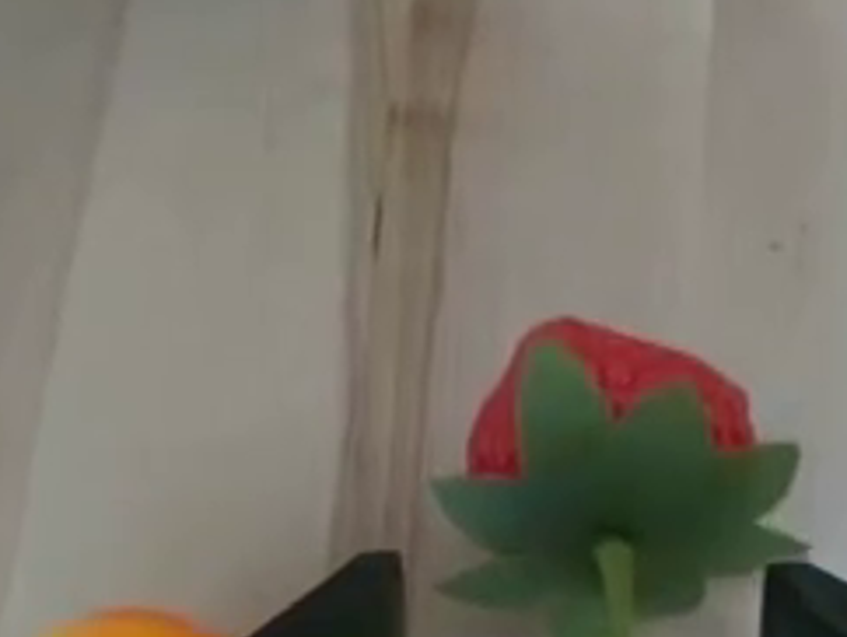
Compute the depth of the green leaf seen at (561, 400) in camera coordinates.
Approximately 10.8 cm
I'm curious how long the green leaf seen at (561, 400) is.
Approximately 1.1 cm
